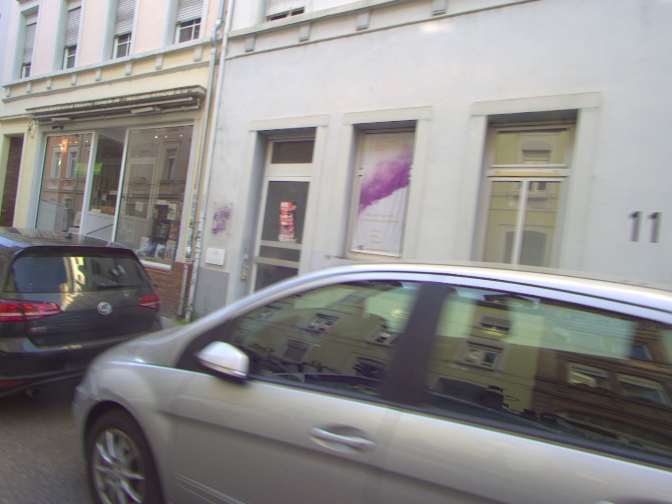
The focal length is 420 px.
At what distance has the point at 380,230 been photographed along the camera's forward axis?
602 cm

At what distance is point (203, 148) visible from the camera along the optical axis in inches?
290

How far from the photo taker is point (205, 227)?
7.32 metres

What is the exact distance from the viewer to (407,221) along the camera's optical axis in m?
5.80

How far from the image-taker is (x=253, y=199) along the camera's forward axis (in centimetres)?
695

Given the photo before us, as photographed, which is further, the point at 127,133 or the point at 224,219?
the point at 127,133

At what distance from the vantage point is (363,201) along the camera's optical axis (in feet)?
20.3

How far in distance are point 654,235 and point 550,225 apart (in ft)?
3.86

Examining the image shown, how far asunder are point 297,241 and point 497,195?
3028 millimetres

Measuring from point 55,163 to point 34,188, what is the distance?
2.83ft

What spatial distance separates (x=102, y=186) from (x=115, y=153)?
1.11 meters

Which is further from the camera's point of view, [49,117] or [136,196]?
[136,196]

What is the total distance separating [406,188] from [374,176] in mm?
530

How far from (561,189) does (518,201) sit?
1.69 feet

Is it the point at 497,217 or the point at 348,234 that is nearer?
the point at 497,217

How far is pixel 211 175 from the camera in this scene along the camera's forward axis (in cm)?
737

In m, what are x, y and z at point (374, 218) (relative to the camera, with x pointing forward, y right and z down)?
(6.06, 0.54, -0.46)

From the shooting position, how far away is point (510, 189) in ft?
18.6

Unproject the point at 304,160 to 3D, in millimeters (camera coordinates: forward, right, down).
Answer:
(6830, -517, -1436)

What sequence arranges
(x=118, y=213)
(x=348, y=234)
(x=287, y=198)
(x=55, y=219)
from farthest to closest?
(x=55, y=219) > (x=118, y=213) > (x=287, y=198) > (x=348, y=234)

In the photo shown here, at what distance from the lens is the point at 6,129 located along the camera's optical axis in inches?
449

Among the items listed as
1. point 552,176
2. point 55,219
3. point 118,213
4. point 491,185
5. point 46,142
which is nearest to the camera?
point 552,176

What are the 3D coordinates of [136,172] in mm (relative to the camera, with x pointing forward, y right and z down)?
(27859, -13593, -5163)
